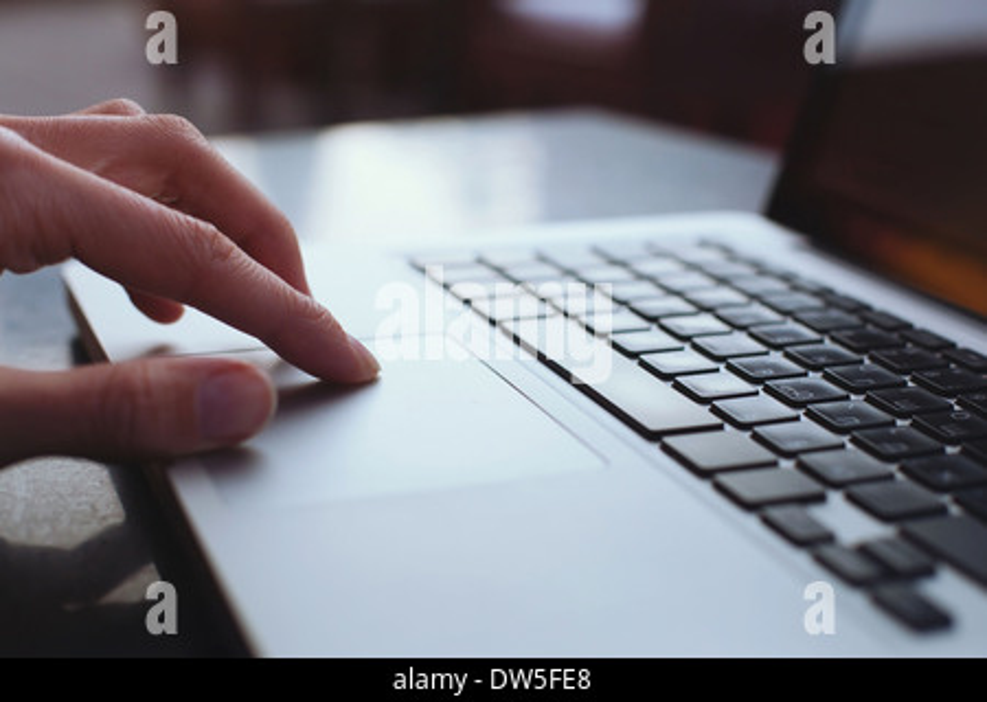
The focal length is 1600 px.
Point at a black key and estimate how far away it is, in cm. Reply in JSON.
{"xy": [613, 378], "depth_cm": 36.1}
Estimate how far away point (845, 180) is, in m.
0.483
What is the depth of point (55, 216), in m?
0.338
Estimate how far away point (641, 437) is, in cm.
33.5
